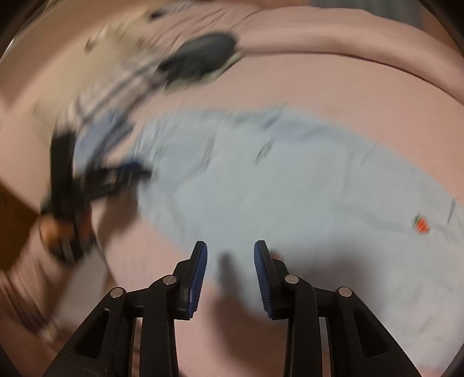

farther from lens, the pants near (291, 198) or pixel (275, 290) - the pants near (291, 198)
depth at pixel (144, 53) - 61.4cm
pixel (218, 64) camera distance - 43.3cm
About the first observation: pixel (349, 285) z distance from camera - 9.9cm
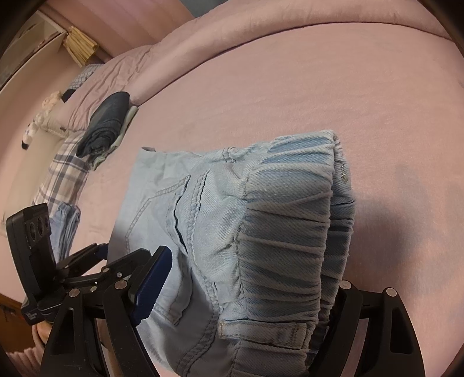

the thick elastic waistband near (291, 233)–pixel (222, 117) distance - 21.3cm
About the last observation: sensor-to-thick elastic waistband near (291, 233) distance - 6.2cm
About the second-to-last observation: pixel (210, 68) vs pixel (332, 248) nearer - pixel (332, 248)
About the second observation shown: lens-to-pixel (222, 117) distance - 24.0cm
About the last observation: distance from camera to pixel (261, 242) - 6.7cm
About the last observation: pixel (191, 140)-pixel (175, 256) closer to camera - pixel (175, 256)
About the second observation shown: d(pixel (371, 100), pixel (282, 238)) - 17.5cm
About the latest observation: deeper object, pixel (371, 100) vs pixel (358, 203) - pixel (371, 100)
